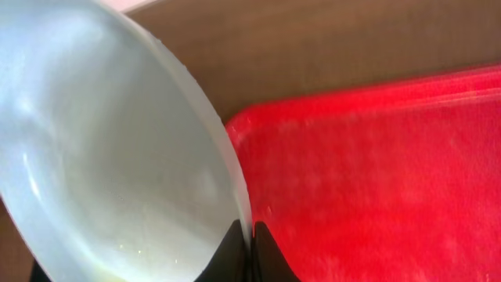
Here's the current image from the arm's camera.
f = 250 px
To grasp the red plastic tray at (371, 160), the jaws have to slide right.
The axial distance from the jaws to the red plastic tray at (371, 160) is 4 inches.
